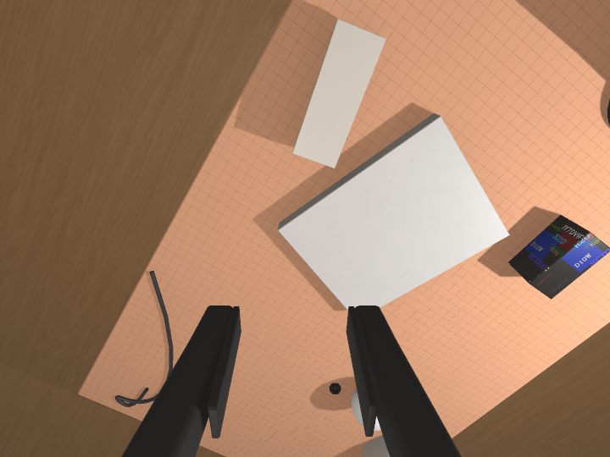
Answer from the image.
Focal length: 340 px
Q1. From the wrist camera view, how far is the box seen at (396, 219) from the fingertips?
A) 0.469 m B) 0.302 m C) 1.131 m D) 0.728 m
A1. B

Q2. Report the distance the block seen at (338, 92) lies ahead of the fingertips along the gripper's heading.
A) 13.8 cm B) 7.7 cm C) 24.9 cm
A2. C

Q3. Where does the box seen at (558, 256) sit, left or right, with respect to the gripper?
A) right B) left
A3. A

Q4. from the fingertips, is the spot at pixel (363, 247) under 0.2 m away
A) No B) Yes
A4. A

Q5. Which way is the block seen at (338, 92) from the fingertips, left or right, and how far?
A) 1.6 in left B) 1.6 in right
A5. B

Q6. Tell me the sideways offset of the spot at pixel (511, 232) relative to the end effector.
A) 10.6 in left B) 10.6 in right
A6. B

